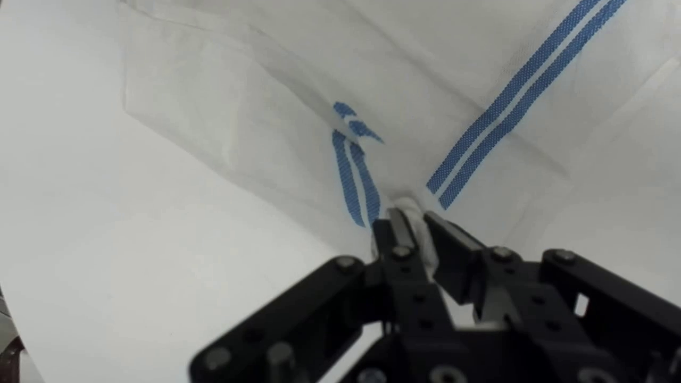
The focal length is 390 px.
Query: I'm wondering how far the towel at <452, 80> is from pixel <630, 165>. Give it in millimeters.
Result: 154
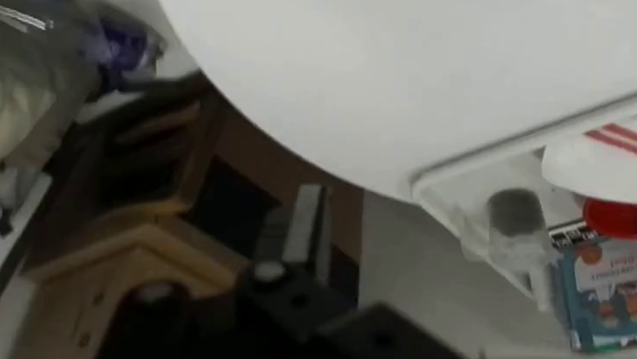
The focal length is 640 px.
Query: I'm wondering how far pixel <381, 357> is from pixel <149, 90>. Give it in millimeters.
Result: 1001
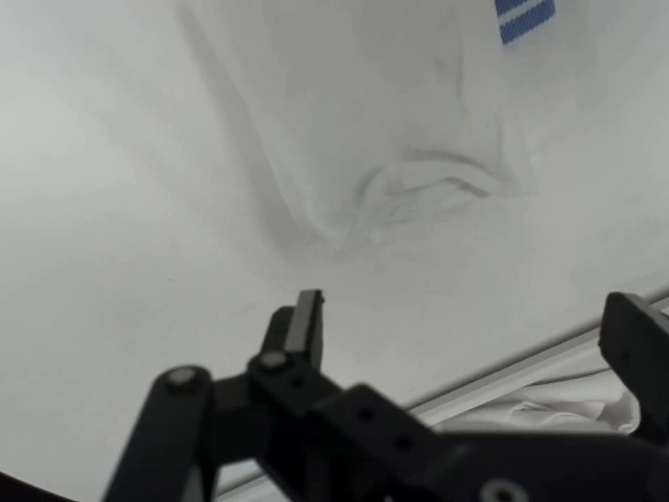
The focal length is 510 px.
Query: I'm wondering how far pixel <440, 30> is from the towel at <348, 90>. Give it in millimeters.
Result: 62
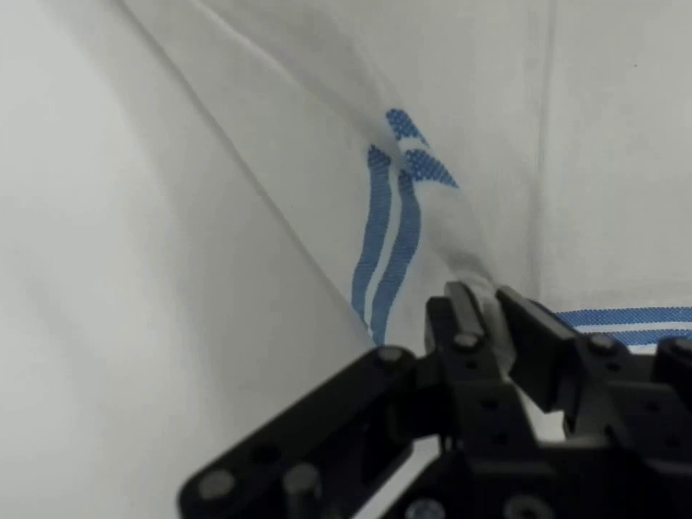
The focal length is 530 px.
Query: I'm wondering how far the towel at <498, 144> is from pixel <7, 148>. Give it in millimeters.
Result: 270
